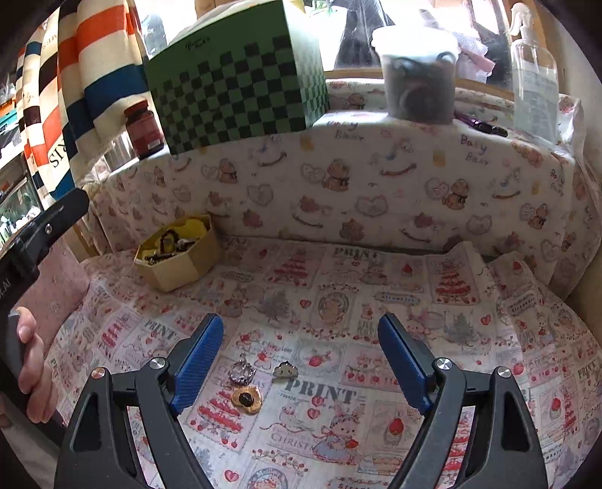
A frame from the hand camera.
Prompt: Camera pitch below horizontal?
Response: 36 degrees

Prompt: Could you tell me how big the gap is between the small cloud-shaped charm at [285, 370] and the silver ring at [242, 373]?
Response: 17 mm

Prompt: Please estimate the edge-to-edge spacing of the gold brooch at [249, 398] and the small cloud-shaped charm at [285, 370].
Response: 17 mm

